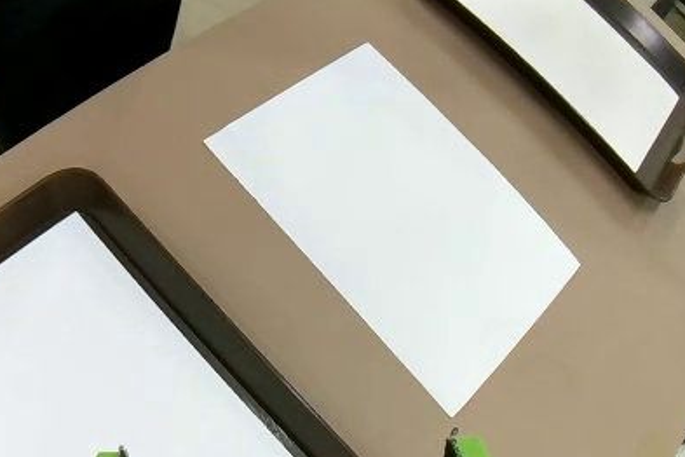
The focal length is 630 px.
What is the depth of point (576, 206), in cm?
57.0
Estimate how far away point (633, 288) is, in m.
0.555
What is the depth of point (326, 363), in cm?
45.8
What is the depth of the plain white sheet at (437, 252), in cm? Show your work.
Actual size ≈ 29.6 cm
Opposite edges: (290, 88), (517, 341)
Size in the image = sqrt((517 - 290)^2 + (341 - 88)^2) = 340 px
Depth = focal length * actual size / size in the image = 630 * 29.6 / 340 = 54.8 cm
